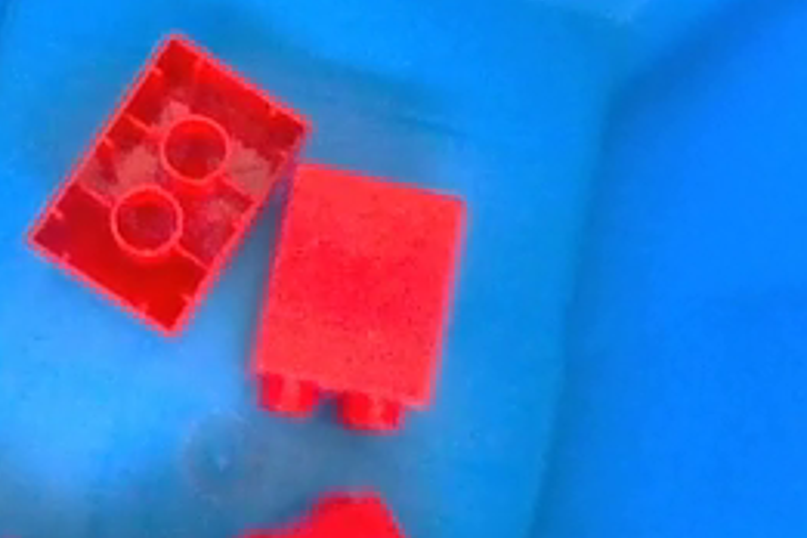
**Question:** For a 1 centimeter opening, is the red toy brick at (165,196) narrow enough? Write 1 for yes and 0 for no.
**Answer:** 0

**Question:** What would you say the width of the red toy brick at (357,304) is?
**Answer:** about 3.2 centimeters

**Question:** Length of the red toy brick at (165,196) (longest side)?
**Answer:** about 4.6 centimeters

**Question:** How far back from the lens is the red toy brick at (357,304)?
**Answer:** about 21.3 centimeters

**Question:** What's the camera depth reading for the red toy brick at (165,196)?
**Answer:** about 21.8 centimeters

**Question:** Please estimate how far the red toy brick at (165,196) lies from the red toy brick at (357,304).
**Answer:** about 4.0 centimeters

